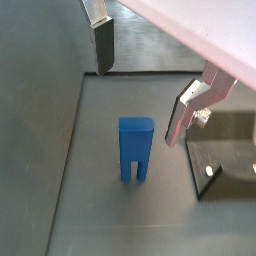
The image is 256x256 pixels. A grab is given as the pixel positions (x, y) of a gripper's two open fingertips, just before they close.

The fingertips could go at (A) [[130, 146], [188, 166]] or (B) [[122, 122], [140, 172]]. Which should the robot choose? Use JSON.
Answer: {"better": "B", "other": "finger_hits_object"}

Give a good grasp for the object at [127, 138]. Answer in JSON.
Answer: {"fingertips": [[107, 140], [163, 145]]}

